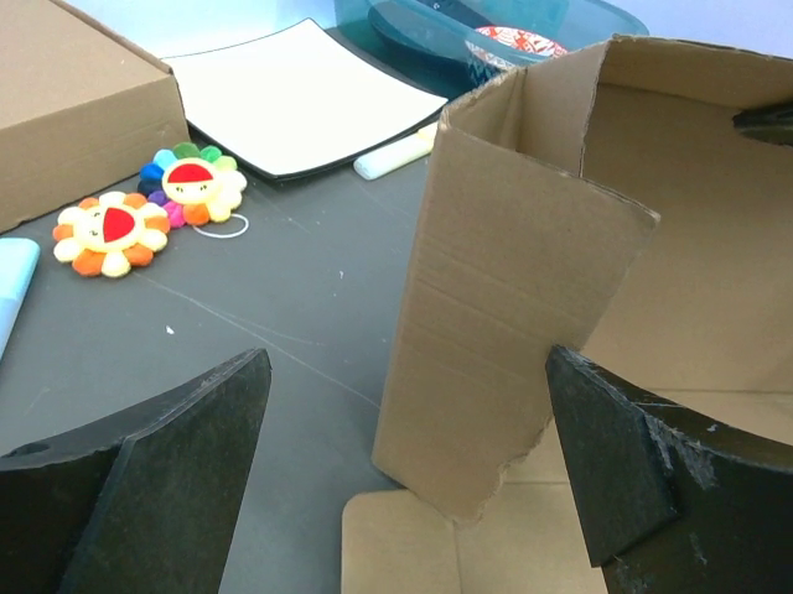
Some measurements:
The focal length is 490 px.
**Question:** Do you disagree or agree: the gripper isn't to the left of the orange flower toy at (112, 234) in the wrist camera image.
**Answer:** Agree.

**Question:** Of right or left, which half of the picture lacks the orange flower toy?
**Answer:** Right.

